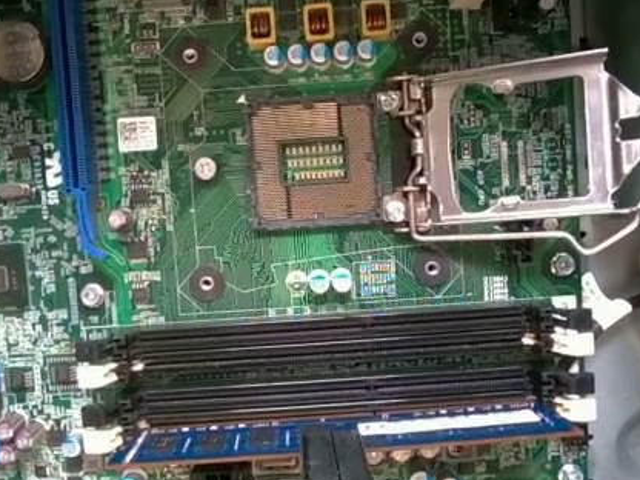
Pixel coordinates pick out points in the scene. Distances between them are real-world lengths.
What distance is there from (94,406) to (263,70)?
0.396ft

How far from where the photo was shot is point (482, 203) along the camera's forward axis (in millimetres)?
204

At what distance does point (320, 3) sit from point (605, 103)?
0.090 meters

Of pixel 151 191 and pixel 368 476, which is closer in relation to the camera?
pixel 368 476

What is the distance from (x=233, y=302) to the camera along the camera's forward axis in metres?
0.203

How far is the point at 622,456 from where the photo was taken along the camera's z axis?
0.721 feet

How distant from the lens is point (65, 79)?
19.0 centimetres

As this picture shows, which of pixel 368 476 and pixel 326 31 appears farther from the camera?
pixel 326 31

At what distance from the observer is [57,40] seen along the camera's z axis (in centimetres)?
19.0

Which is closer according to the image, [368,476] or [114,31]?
[368,476]

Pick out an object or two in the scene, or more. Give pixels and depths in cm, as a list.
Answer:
- ram [213, 442]: 18.5 cm
- CPU socket [319, 163]: 20.2 cm
- green motherboard [213, 216]: 20.2 cm

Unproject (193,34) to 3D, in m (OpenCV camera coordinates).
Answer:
(-0.042, -0.068, 0.200)

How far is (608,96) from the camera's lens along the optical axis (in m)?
0.180

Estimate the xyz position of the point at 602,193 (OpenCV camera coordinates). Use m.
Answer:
(0.082, -0.014, 0.181)

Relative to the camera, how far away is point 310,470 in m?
0.137

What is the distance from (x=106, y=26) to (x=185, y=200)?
0.063m

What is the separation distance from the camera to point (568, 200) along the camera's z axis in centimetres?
18.3

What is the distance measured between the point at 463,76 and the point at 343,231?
61 mm
